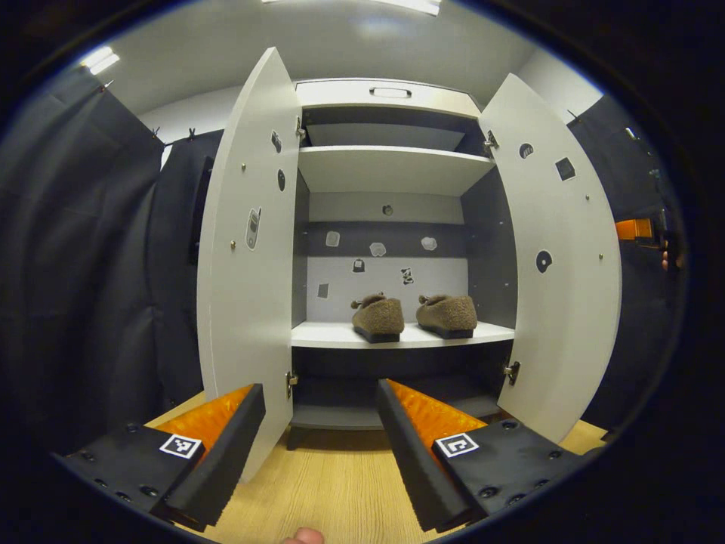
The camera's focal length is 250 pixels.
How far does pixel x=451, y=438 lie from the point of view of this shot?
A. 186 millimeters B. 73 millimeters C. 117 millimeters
B
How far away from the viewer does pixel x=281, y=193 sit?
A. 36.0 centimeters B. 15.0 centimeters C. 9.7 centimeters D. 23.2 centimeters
A
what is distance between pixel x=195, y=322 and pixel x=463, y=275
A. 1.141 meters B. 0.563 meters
A
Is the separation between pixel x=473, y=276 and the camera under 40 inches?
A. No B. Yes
B
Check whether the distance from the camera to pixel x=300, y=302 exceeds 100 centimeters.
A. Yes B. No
B
